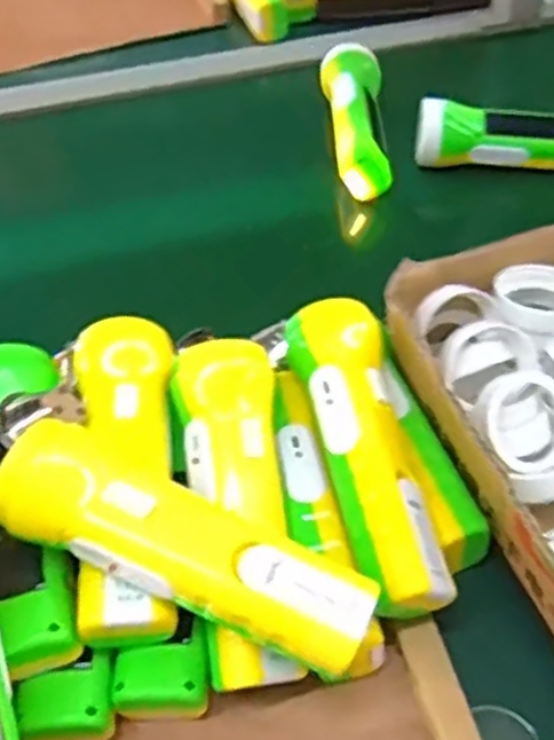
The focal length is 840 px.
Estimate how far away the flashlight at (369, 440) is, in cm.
42.8
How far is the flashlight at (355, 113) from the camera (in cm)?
70.5
